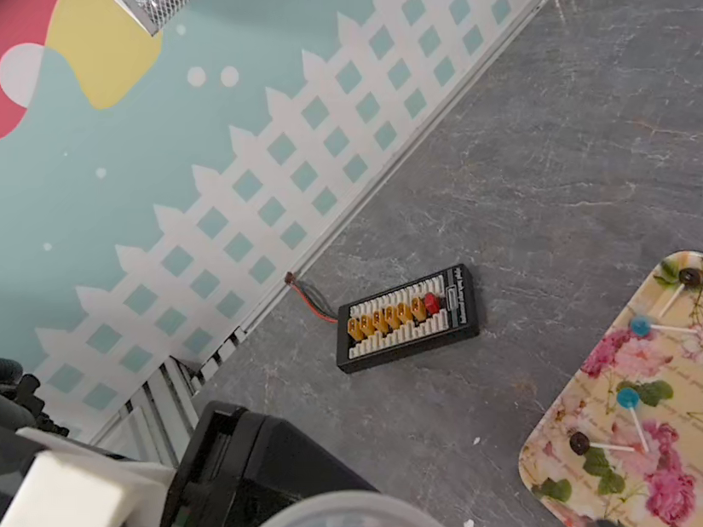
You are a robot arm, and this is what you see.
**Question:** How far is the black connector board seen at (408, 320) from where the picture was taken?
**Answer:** ~55.0 cm

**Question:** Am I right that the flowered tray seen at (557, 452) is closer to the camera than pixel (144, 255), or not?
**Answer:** yes

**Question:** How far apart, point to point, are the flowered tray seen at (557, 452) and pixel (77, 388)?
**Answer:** ~55.7 cm

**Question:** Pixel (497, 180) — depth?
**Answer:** ~60.9 cm

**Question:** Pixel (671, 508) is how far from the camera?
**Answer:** ~37.0 cm

